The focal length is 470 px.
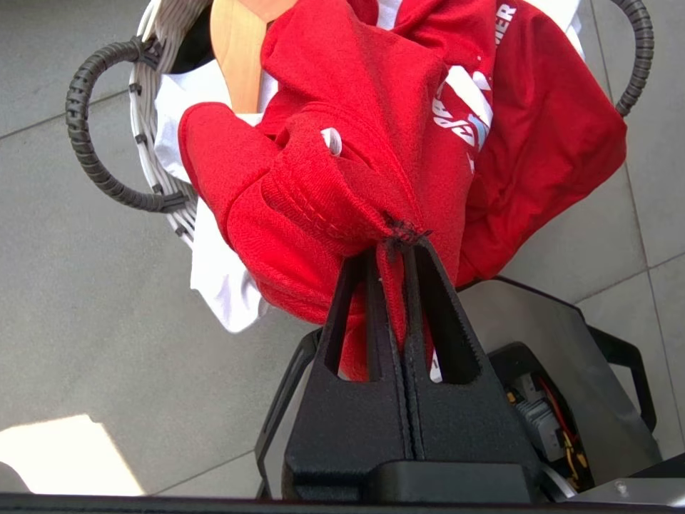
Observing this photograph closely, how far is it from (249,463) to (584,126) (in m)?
0.727

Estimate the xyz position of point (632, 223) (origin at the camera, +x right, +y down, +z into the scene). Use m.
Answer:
(0.518, -0.060, 0.820)

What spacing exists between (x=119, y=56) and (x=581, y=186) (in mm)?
394

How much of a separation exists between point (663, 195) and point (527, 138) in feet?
1.997

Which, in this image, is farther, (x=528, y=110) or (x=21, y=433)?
(x=21, y=433)

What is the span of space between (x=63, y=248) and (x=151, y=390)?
25.4 cm

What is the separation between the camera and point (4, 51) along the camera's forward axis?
0.595 meters

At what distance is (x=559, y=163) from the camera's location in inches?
15.72

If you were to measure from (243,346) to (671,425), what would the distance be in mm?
907

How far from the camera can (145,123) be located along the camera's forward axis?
362 millimetres

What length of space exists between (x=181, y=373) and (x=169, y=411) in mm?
70

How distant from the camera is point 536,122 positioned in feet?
1.257

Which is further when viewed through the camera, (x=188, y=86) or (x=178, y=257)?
(x=178, y=257)

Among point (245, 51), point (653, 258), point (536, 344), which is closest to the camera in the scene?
point (245, 51)

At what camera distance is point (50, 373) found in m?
0.694

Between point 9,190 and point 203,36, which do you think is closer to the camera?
point 203,36

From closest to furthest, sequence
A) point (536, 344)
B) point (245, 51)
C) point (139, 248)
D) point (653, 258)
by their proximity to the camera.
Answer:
point (245, 51), point (536, 344), point (139, 248), point (653, 258)

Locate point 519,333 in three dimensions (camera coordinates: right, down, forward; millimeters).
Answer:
(212, 91, 551)

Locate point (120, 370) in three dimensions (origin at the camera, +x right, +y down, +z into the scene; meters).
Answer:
(-0.344, 0.176, 0.715)

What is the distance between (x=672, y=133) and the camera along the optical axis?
799mm

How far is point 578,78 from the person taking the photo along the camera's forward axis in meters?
0.362

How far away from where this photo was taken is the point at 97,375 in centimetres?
70.9

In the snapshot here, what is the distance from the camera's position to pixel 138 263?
2.256 feet
